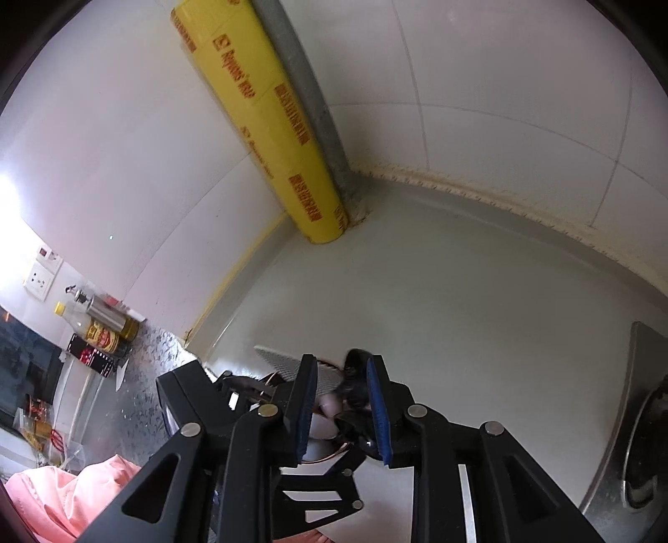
* **the spot at pixel (x=337, y=140) depth value:** 13.2 inches.
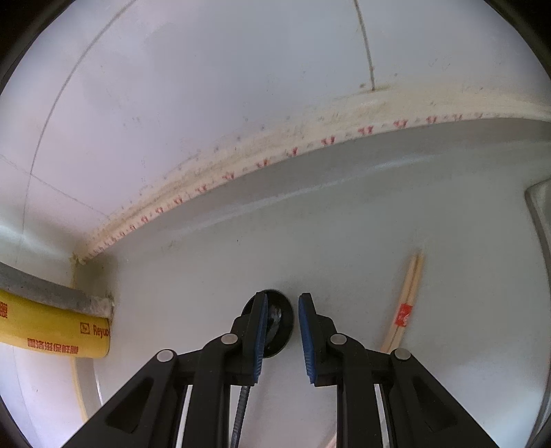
* **the spot at pixel (x=193, y=291) depth value:** 7.5 inches.
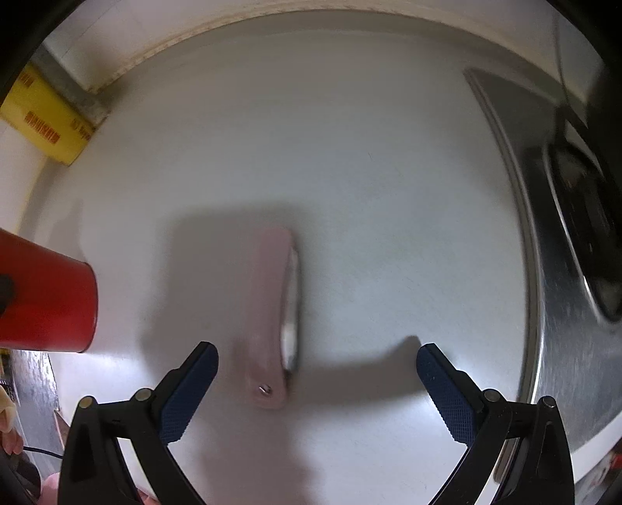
* **the spot at pixel (x=437, y=424) depth value:** 4.6 inches.
